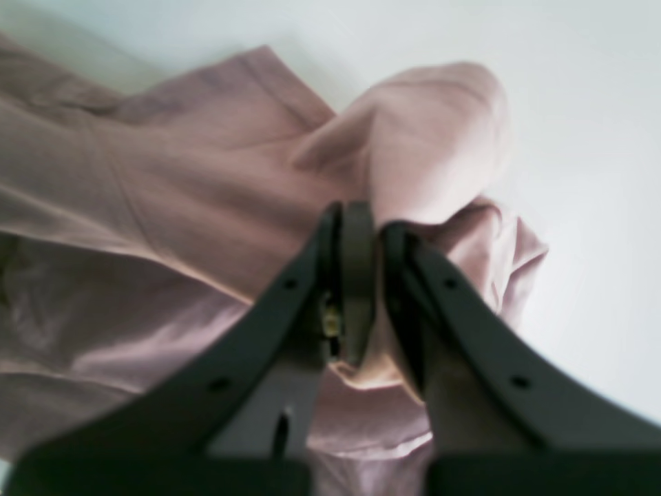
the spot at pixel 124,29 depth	220 mm
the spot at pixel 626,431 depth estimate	46 mm
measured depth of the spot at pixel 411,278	89 mm
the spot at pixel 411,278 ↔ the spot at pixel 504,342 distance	29 mm
